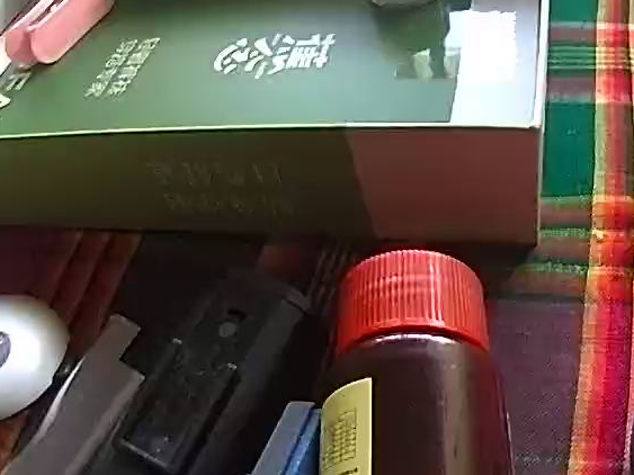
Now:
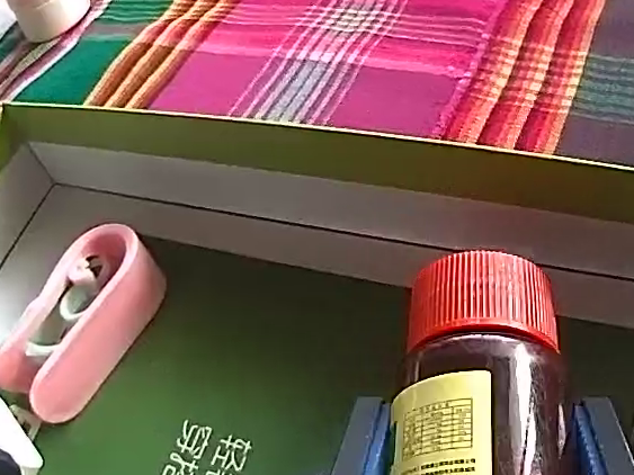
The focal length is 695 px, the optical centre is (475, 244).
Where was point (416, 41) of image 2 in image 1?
out of view
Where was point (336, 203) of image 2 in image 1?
out of view
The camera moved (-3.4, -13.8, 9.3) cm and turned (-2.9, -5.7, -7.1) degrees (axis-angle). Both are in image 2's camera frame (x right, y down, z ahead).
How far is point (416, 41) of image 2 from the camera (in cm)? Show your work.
Same point in image 1: out of view, so can't triangulate
Estimated depth ≈ 21.0 cm
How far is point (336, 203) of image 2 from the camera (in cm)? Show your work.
Same point in image 1: out of view, so can't triangulate
Estimated depth ≈ 15.2 cm
